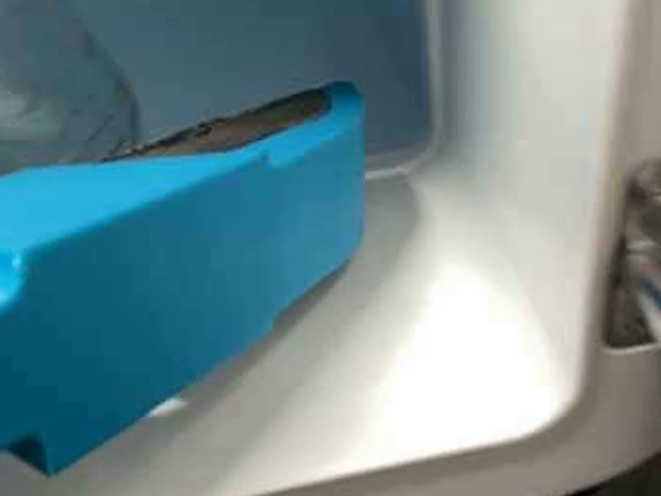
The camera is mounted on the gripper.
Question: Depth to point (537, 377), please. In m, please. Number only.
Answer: 0.135

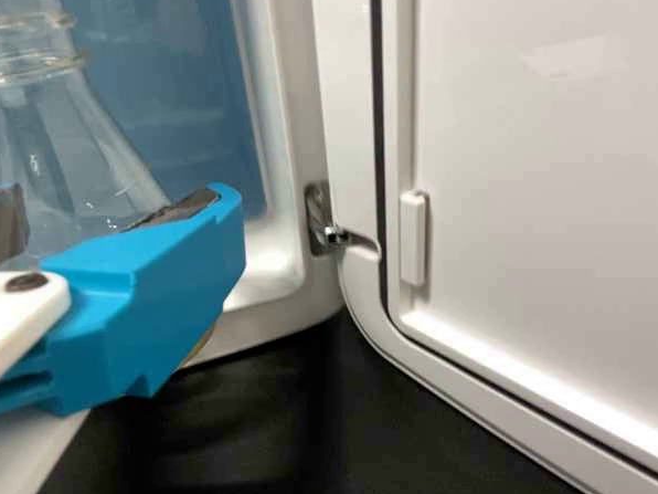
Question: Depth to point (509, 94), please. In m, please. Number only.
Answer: 0.129

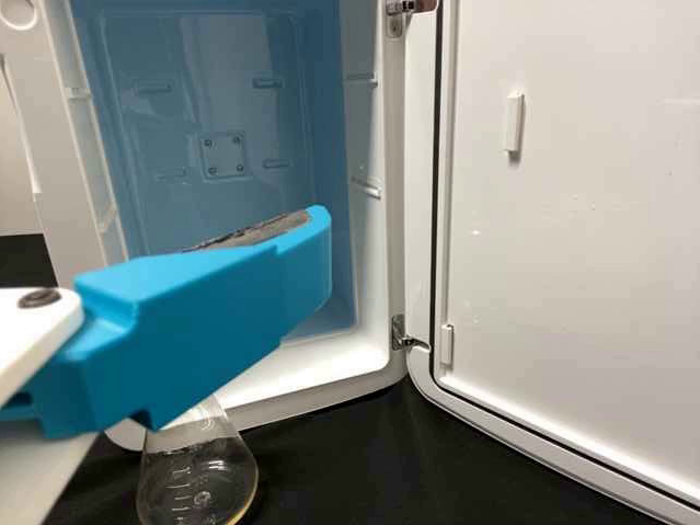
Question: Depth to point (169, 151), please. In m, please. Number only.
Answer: 0.518

